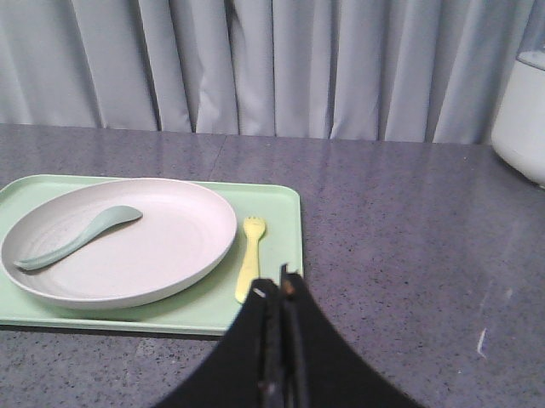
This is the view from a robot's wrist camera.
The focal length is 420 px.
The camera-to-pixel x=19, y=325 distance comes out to 344 mm.
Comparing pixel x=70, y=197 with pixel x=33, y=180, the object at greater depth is pixel x=33, y=180.
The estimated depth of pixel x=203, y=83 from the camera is 758 mm.
